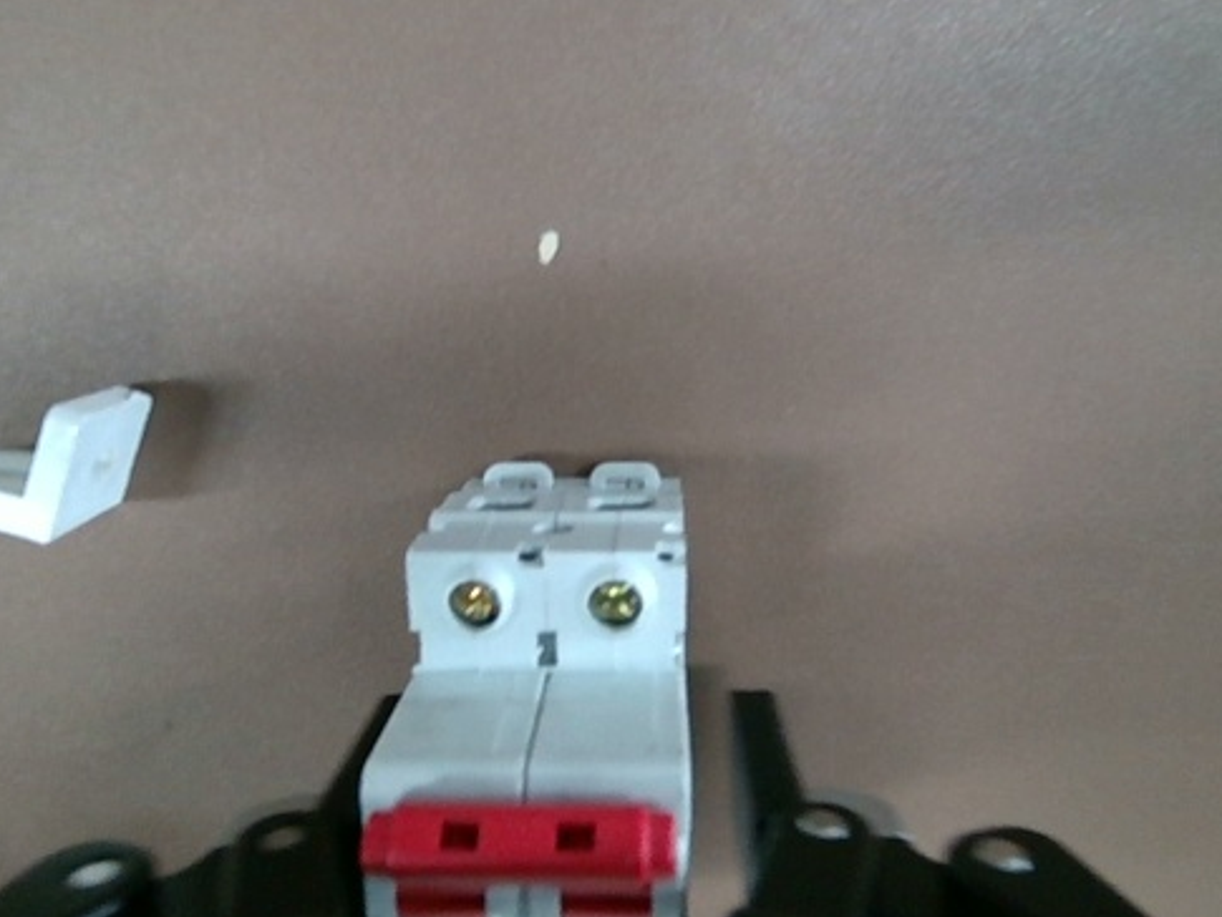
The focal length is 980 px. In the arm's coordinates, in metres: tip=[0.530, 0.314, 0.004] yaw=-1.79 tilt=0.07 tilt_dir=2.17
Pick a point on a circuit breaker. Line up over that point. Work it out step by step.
Circuit breaker: pixel (542, 721)
Going straight down, the gripper lands at: (581, 716)
Gap right in the image ≈ 0.002 m
Gap up in the image ≈ 0.029 m
Image right, in the arm's axes = (cos(yaw), sin(yaw)) = (cos(-1.79), sin(-1.79)) = (-0.217, -0.976)
Image up, in the arm's axes = (-sin(yaw), cos(yaw)) = (0.976, -0.217)
Move = gap right × image right + gap up × image up = 0.002 × (-0.217, -0.976) + 0.029 × (0.976, -0.217) = (0.028, -0.008) m
New position = tip + move = (0.530, 0.314) + (0.028, -0.008) = (0.558, 0.306) m
Length of the move = √(0.028² + (-0.008)²) = 0.029 m
Lined up to begin with (within 0.02 m)? 0.029 ≥ 0.02, so no
